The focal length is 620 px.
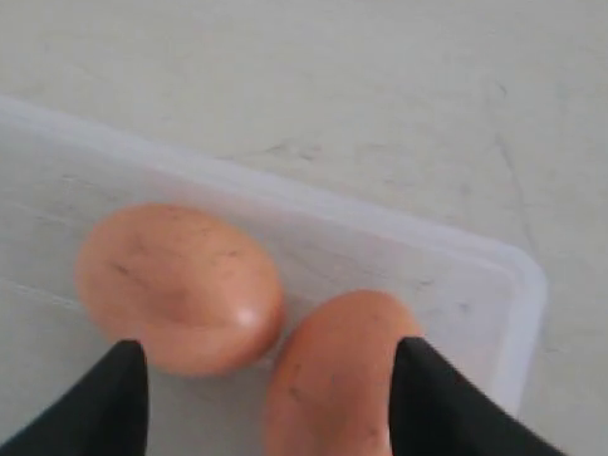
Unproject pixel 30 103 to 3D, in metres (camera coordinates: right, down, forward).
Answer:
(-0.093, -0.042, 0.207)

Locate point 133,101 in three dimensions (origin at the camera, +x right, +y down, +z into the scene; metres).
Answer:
(-0.058, -0.043, 0.209)

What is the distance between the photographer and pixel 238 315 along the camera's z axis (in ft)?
0.500

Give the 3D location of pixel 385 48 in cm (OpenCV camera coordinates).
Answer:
(2.9, -6.3, 22.2)

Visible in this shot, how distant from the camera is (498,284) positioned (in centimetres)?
20.3

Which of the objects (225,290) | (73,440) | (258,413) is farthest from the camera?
(258,413)

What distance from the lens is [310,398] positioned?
144 millimetres

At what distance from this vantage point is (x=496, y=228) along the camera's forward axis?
0.679 ft

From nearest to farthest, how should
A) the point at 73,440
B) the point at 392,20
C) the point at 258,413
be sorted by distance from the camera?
the point at 73,440
the point at 258,413
the point at 392,20

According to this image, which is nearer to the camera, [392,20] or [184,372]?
[184,372]

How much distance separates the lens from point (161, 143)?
20.6 cm

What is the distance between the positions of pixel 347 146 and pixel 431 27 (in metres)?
0.055

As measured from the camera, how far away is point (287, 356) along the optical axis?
154mm

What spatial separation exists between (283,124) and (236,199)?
0.031m

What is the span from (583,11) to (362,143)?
0.307 ft

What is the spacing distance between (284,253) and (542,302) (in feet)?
0.274

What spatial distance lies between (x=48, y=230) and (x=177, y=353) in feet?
0.244

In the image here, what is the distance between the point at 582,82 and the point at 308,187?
0.103 meters

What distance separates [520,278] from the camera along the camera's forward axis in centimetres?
20.4

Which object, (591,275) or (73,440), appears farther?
(591,275)

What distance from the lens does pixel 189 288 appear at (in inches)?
5.97

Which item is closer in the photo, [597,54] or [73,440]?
[73,440]

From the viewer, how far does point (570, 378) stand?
0.199 m
